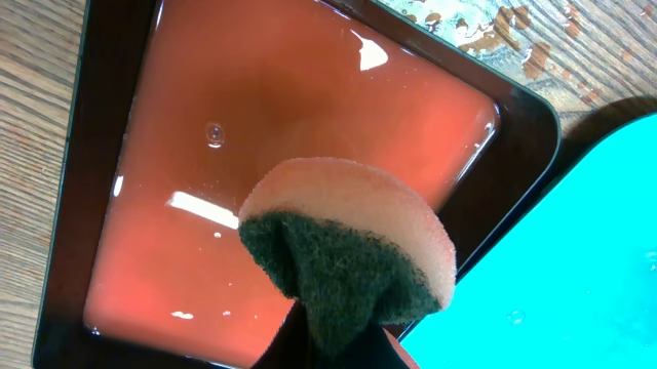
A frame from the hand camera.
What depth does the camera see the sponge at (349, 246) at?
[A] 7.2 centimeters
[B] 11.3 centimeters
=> A
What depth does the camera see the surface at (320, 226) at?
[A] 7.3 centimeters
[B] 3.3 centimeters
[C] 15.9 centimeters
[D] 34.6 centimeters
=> A
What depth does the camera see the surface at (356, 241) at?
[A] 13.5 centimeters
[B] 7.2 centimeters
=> B
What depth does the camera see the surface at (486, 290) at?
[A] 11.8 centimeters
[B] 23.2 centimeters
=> B
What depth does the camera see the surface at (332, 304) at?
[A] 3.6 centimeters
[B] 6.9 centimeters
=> B
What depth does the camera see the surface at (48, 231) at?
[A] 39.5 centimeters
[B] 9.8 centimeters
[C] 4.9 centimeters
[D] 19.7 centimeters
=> D
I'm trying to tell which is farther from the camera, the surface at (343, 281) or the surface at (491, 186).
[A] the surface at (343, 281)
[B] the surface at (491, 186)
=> B
